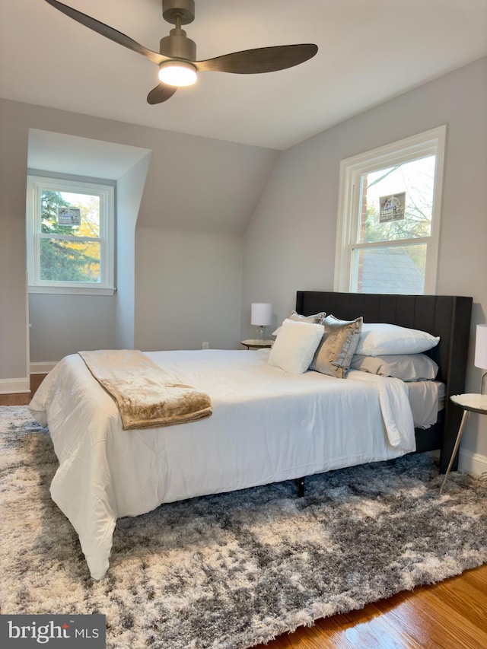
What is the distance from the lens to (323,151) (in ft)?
13.3

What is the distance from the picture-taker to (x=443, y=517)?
223 centimetres

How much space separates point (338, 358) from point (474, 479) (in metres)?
1.11

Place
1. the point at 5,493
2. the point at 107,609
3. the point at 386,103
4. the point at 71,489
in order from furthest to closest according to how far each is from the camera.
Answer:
the point at 386,103 > the point at 5,493 > the point at 71,489 > the point at 107,609

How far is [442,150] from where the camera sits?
2.93 metres

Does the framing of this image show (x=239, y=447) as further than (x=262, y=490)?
No

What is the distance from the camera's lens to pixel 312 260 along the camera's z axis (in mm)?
4203

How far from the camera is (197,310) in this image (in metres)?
5.39

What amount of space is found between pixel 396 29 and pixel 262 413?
2.20 metres

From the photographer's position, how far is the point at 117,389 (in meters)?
2.13

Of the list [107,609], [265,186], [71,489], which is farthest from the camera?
[265,186]

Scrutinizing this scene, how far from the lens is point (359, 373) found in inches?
110

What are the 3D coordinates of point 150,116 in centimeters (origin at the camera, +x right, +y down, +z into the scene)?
(-80, -179, 376)

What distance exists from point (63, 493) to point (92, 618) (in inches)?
21.5

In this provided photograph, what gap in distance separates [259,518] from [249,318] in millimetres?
3359

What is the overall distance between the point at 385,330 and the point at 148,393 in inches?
63.5

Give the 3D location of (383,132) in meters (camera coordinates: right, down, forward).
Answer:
(1.09, -1.50, 3.40)

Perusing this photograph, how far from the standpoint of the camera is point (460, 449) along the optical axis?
287 centimetres

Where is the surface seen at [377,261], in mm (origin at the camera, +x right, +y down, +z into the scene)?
(1104, -522, 3605)

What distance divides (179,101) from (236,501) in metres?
2.94

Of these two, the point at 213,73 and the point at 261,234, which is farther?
the point at 261,234

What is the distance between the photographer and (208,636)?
4.69 feet
